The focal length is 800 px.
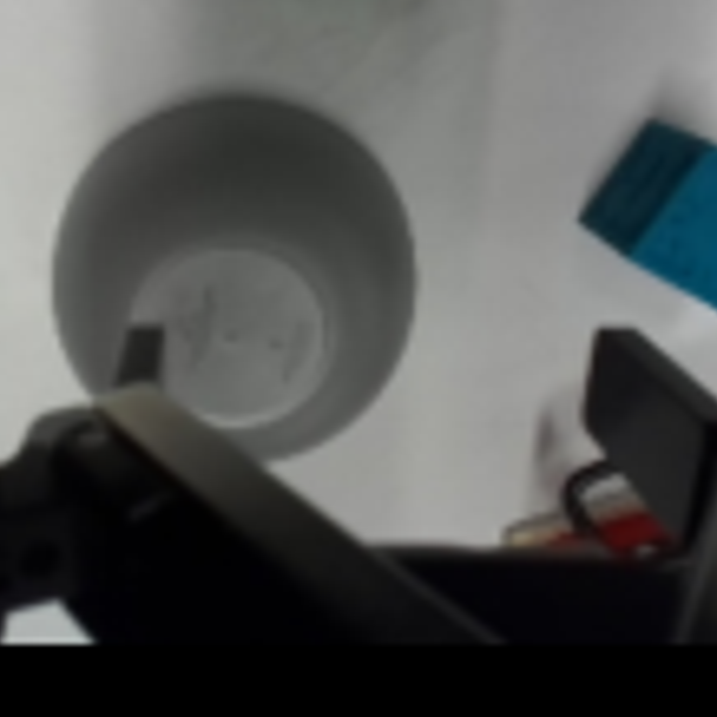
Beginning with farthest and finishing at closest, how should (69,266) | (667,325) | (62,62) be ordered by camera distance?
(667,325), (69,266), (62,62)

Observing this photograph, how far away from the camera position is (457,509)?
0.45m

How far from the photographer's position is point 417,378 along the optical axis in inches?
16.19

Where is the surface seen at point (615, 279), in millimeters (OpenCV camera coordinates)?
(120, -39, 404)

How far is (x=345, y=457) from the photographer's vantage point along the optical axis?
0.42 m

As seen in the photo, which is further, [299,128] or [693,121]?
[693,121]

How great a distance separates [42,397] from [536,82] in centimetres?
27.9

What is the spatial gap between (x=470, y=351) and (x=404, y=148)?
108mm

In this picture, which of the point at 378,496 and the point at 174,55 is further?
the point at 378,496

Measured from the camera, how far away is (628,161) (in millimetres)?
376

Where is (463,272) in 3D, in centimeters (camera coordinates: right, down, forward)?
(4.9, -4.2, 39.2)

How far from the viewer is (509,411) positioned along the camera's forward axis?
1.397ft

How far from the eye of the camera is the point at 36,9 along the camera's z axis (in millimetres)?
311

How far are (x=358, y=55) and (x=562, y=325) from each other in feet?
0.54

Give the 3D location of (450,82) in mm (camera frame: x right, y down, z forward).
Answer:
(41, -123, 353)

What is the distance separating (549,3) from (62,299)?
258 millimetres

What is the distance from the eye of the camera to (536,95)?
36.1 centimetres

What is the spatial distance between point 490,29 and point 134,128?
0.534 ft

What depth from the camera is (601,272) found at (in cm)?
40.1

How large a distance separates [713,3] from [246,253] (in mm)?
229

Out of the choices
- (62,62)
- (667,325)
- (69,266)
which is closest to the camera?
(62,62)

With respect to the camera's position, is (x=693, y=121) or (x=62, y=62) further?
(x=693, y=121)

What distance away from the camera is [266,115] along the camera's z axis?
34.3 cm
